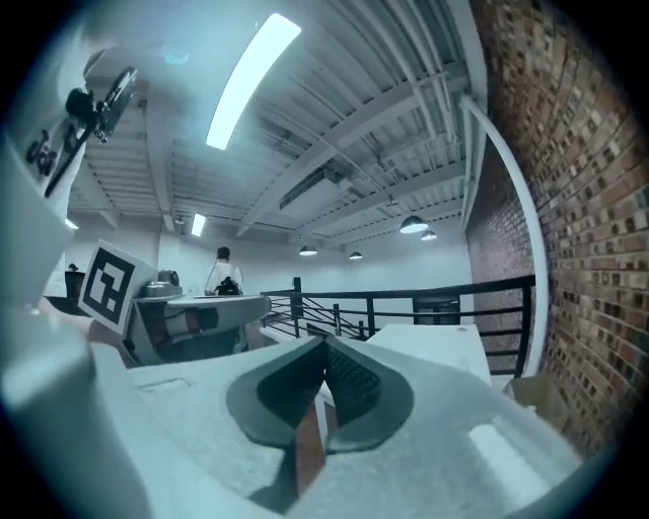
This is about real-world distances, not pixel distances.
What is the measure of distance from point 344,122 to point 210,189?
264.2 cm

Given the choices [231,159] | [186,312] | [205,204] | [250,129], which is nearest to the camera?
[186,312]

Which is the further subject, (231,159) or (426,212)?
(426,212)

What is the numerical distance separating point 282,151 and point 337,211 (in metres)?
2.34

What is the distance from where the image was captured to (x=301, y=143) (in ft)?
5.99

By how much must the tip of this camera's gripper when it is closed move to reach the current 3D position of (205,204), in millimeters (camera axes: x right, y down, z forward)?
(-2719, -1335, 2744)

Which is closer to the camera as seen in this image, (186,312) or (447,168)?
(186,312)

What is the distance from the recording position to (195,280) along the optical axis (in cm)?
338.6

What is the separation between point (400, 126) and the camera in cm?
153.4

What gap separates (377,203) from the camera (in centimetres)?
322.1

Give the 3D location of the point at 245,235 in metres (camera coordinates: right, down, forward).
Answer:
(-2.470, -0.776, 4.430)

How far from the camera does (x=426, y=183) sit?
2486mm

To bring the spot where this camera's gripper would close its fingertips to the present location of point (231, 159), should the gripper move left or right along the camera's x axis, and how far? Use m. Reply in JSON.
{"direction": "left", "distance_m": 1.417}

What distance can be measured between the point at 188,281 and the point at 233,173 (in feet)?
10.17

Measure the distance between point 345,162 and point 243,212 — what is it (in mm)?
2768

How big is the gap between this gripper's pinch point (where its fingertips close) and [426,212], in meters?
5.38

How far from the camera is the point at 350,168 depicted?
7.823 feet

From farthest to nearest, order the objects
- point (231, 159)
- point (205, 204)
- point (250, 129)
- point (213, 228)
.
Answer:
point (213, 228) → point (205, 204) → point (231, 159) → point (250, 129)

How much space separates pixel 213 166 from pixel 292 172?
1.31 metres

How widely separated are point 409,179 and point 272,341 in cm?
447.1

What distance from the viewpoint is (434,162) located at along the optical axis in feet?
7.17

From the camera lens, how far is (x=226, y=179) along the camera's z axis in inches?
90.01

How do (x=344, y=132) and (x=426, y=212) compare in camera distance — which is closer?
(x=344, y=132)

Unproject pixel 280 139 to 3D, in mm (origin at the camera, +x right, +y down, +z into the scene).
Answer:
(-602, -1625, 1697)

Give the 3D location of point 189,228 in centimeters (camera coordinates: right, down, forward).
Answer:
(-374.2, -88.1, 335.5)

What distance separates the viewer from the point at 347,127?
4.677ft
